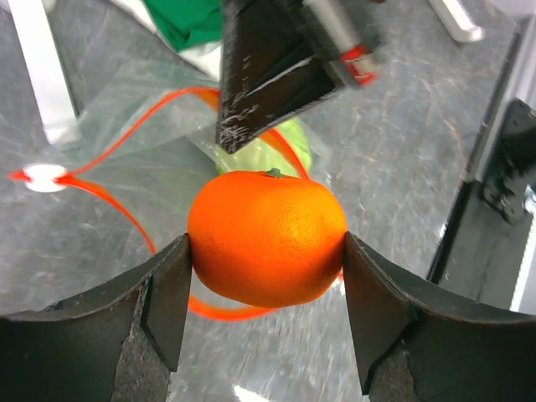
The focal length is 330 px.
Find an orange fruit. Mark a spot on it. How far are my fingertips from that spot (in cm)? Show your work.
Where the fingertips would meet: at (269, 243), depth ≈ 14.9 cm
Orange fruit: at (266, 232), depth ≈ 12.5 cm
Forward = object depth - fingertip depth = 12.5 - 14.9 = -2.4 cm
Right of the fingertips ≈ -0.1 cm
Down from the fingertips ≈ -0.7 cm
Straight-line distance = √(forward² + right² + down²) = √((-2.4)² + (-0.1)² + (-0.7)²) = 2.5 cm
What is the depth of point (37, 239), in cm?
31.0
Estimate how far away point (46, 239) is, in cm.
31.2
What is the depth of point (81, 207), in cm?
32.6
